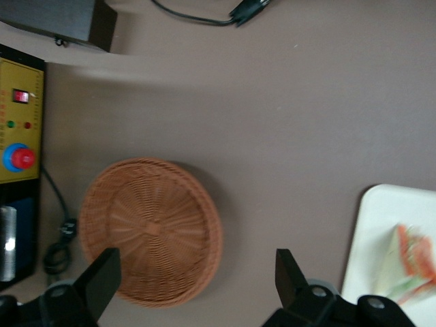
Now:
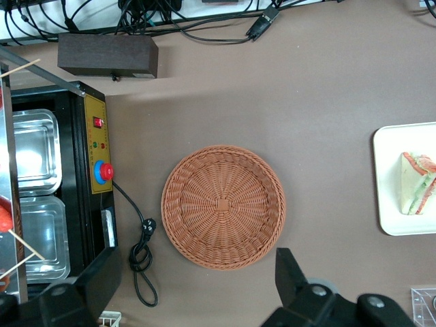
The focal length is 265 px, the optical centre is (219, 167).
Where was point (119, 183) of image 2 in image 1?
[49, 171]
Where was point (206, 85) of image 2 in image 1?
[165, 74]
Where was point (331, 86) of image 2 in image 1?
[326, 111]
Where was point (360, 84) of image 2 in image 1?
[367, 117]
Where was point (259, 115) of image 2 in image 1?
[222, 128]
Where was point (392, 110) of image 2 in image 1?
[401, 163]
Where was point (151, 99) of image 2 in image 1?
[99, 78]
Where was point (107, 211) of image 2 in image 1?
[8, 208]
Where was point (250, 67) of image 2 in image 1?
[225, 62]
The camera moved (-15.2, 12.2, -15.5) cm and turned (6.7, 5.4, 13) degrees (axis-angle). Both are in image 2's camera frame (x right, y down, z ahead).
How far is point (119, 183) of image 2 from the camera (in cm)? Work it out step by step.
Same point in image 1: (49, 171)
Lens distortion: small
Without the rotation = (49, 171) rotated by (-6.7, -5.4, -13) degrees = (18, 248)
Disparity in x = 18 - 119 = -101 px
Pixels from centre = 18 - 219 = -201 px
Depth = (focal length * move right - pixels from centre * move ahead) / disparity = (265 * (-15.2) - (-201) * (-15.5)) / (-101) = (-4028 - 3115.5) / (-101) = -7143.5 / (-101) = 70.7 cm
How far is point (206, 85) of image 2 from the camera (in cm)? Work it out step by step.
Same point in image 1: (165, 74)
Lens distortion: small
Without the rotation = (165, 74) rotated by (-6.7, -5.4, -13) degrees = (124, 122)
Disparity in x = 124 - 206 = -82 px
Pixels from centre = 124 - 219 = -95 px
Depth = (focal length * move right - pixels from centre * move ahead) / disparity = (265 * (-15.2) - (-95) * (-15.5)) / (-82) = (-4028 - 1472.5) / (-82) = -5500.5 / (-82) = 67.1 cm
